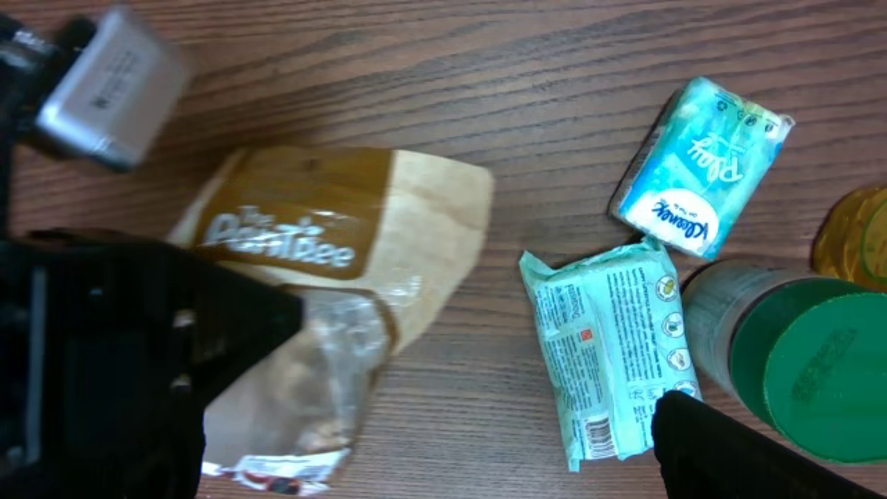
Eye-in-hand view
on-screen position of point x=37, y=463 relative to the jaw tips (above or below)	Below.
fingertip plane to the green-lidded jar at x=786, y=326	6.5 centimetres.
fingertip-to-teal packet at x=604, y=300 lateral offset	8.1 centimetres right.
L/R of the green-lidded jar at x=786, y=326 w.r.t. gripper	Right.
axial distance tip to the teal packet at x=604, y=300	11.9 centimetres.
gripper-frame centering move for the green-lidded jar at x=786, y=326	12.7 centimetres right, 2.3 centimetres down.
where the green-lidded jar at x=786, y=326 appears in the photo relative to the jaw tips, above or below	Above.
